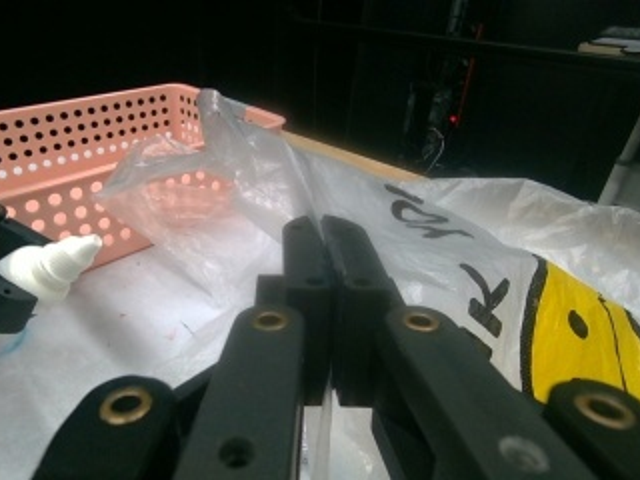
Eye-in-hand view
1. How far from the camera would you say the bottle at <47, 269> is?
(1) 8.7 centimeters
(2) 18.3 centimeters
2
2. i need the depth for the point at <107, 111>
(1) 48.3 centimeters
(2) 30.3 centimeters
1
3. What's the camera's distance to the point at <79, 355>?
(1) 38.3 centimeters
(2) 57.0 centimeters
(3) 25.7 centimeters
(4) 85.0 centimeters
3
4. How far away from the viewer does the point at <619, 91> sit?
(1) 90.0 centimeters
(2) 56.8 centimeters
(3) 142.8 centimeters
3
5. closer to camera: the point at <627, 109> or the point at <177, 121>?
(1) the point at <627, 109>
(2) the point at <177, 121>
2
